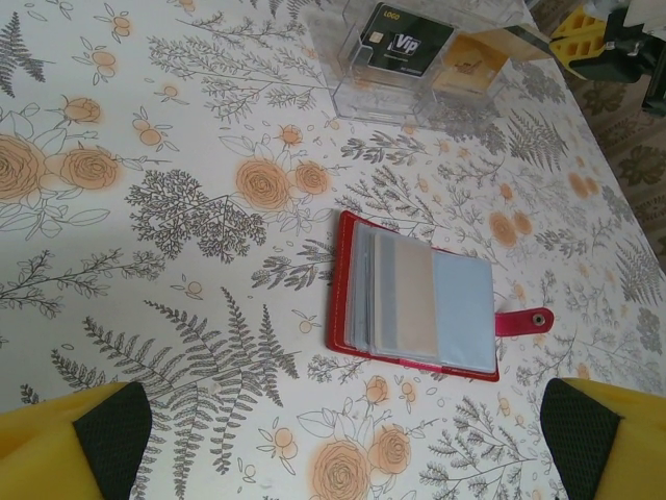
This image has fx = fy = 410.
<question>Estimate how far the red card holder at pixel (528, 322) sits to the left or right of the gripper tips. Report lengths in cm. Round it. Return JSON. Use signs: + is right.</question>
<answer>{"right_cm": 16}</answer>
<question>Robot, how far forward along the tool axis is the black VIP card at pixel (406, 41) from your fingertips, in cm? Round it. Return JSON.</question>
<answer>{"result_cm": 33}</answer>
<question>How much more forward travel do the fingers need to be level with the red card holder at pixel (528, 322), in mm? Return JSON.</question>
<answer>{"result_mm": 212}</answer>
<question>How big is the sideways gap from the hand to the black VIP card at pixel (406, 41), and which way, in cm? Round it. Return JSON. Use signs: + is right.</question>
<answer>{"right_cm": 6}</answer>
